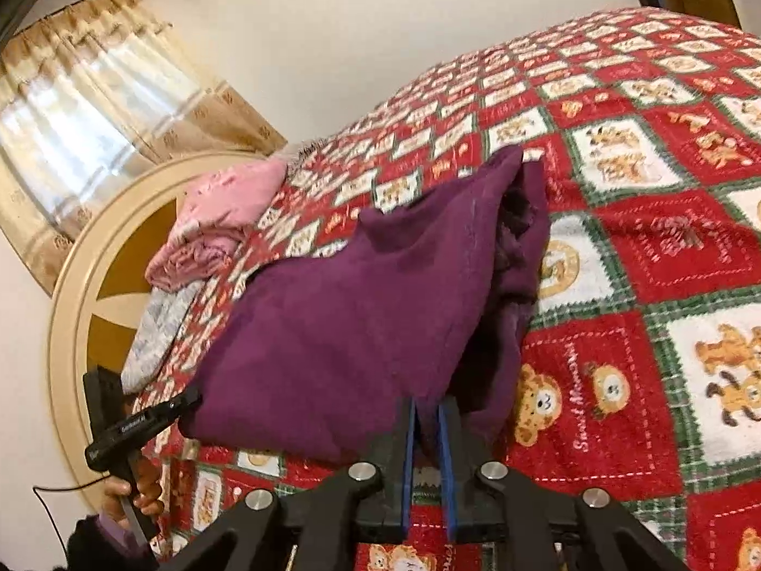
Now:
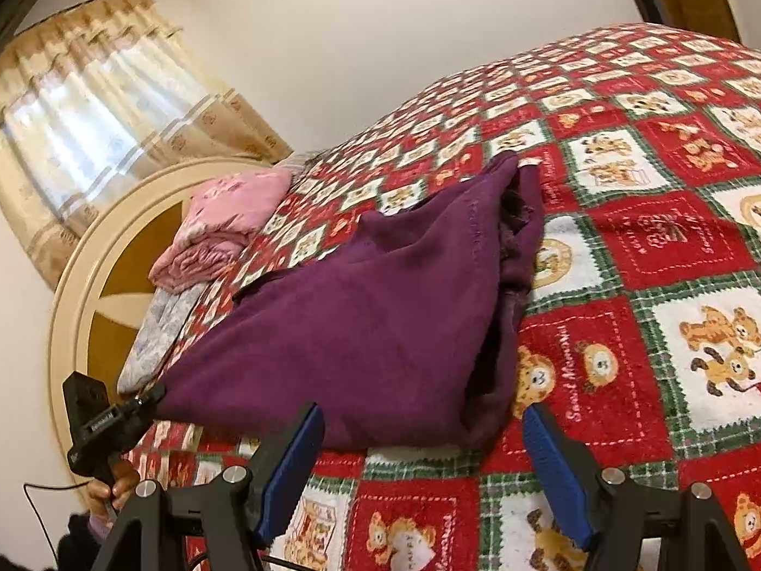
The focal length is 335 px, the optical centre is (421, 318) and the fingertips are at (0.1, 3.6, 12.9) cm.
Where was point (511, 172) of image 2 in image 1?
[514, 169]
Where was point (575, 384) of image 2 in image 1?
[583, 409]
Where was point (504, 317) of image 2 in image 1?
[504, 330]
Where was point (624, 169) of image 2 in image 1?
[633, 164]
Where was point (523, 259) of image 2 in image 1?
[527, 266]
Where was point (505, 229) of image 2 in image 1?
[507, 232]
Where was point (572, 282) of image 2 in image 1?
[580, 293]
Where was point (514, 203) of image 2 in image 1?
[517, 202]
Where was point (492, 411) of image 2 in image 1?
[485, 432]
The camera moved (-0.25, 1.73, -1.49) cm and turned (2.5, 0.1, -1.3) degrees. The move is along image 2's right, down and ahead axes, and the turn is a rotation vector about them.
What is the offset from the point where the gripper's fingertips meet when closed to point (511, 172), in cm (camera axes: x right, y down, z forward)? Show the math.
Match in image 1: (514, 169)
Lens distortion: significant, but it mostly cancels in the depth
With the camera's turn undone = (514, 169) rotated by (-2.5, -0.1, 1.3) degrees = (515, 188)
Disparity in y = 188 - 172 = 16 px
Pixels from centre = 188 - 318 = -130 px
Depth = (focal length * move down - pixels from centre * move ahead) / disparity = (335 * 1.73 - (-130) * (-1.49)) / 16 = (579.55 - 193.7) / 16 = 385.85 / 16 = 24.1 cm
Right of the camera ~ 7.1 cm
Down from the camera ~ -11.6 cm
From the fingertips = (right, down, depth) - fingertips = (7.1, -11.6, 24.1) - (0.1, 3.6, 12.9) = (7.0, -15.2, 11.2) cm
Would closing now pinch that exact spot? no
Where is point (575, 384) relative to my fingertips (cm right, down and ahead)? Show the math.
Match in image 1: (583, 409)
Lens distortion: too large to triangulate
Estimated depth ~ 14.9 cm
Right of the camera ~ 7.5 cm
Down from the camera ~ 3.2 cm
From the fingertips = (right, down, depth) - fingertips = (7.5, 3.2, 14.9) - (0.1, 3.6, 12.9) = (7.4, -0.4, 2.0) cm
Would closing now pinch that exact spot? no
